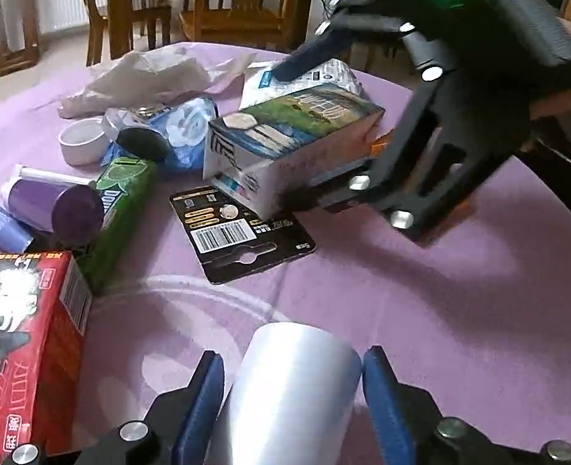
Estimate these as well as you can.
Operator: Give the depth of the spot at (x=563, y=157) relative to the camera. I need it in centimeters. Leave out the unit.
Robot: 30.7
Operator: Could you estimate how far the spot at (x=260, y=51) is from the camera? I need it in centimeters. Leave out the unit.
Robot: 39.5
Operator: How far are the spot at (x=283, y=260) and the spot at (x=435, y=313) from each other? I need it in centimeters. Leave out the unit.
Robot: 7.8
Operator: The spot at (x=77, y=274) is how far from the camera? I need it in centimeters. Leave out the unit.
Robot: 14.1
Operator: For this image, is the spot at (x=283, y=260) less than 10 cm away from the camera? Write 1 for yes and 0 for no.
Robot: 0
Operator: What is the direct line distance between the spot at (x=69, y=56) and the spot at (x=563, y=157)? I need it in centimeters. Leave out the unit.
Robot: 312.7
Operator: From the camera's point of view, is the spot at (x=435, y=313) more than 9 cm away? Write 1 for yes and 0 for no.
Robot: 1
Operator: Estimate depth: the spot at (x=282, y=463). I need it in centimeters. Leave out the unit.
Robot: 8.6
